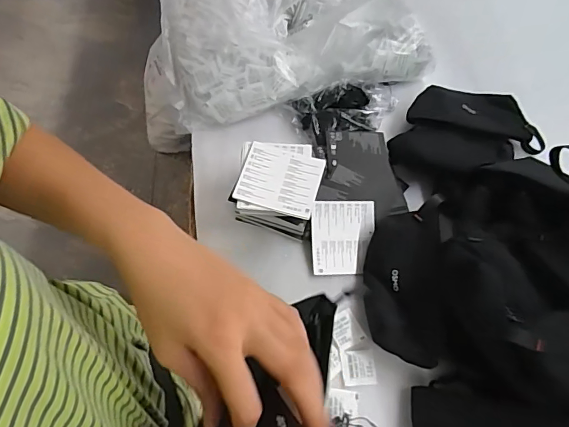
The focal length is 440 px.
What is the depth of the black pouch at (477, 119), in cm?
70.6
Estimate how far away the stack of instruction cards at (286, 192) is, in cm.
59.8
